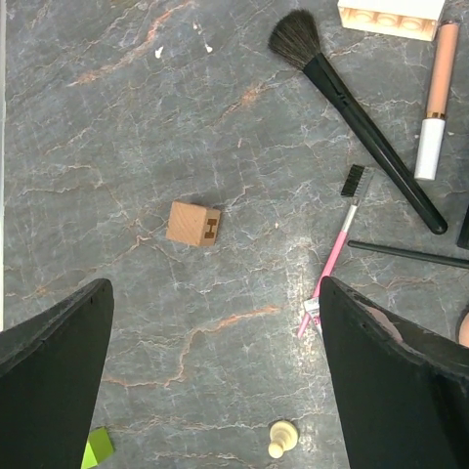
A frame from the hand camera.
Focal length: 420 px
* **the brown cube span across (mm):** 38
* **the brush at (294, 36) z distance from camera (mm):** 305
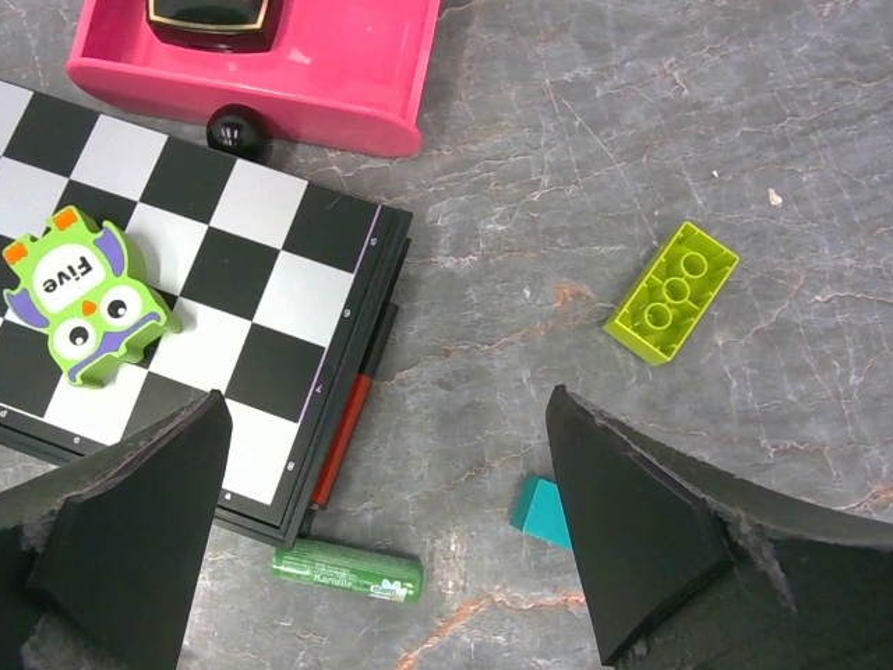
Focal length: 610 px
* **the owl block at (81, 299) span across (mm):** 50
* **the teal block at (537, 517) z distance from camera (mm):** 266
